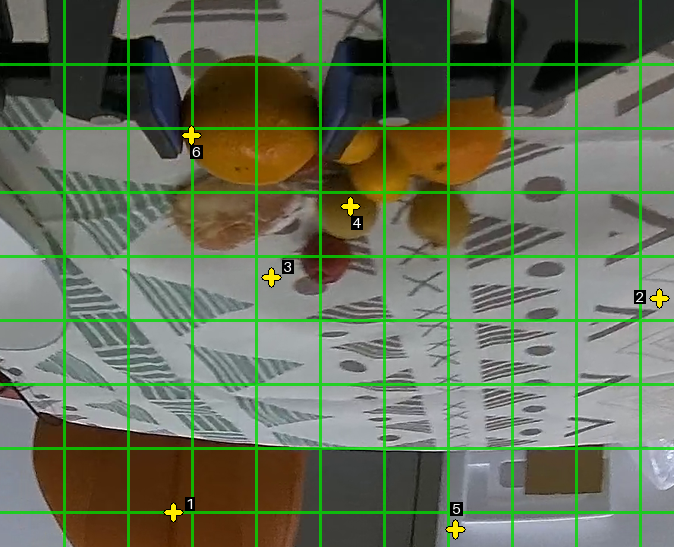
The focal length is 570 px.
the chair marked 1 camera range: 0.78 metres
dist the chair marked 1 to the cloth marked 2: 0.74 metres
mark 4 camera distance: 0.24 metres
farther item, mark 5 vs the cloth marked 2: Mark 5
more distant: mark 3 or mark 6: Mark 3
